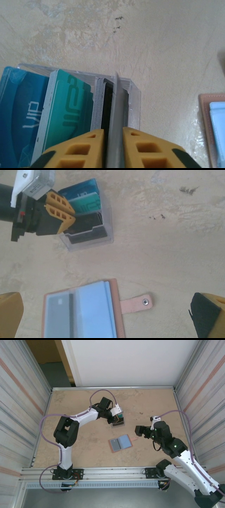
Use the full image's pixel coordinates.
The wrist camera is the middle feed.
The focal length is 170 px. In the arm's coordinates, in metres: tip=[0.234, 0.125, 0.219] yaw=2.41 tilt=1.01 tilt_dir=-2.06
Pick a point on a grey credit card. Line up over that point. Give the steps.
Grey credit card: pixel (57, 318)
Spot straight below the gripper: (155, 321)
Offset right in the picture ≈ -0.177 m
Offset up in the picture ≈ 0.007 m
Picture right, in the arm's axes = (cos(yaw), sin(yaw)) = (cos(2.41), sin(2.41)) = (-0.744, 0.668)
Picture up, in the arm's axes = (-sin(yaw), cos(yaw)) = (-0.668, -0.744)
Move = offset right · picture right + offset up · picture up = -0.177 · (-0.744, 0.668) + 0.007 · (-0.668, -0.744) = (0.127, -0.123) m
New position = tip + move = (0.234, 0.125) + (0.127, -0.123) = (0.361, 0.002) m
Distance to move = √(0.127² + (-0.123)²) = 0.177 m
Lined up before moving (within 0.02 m)? 0.177 ≥ 0.02, so no
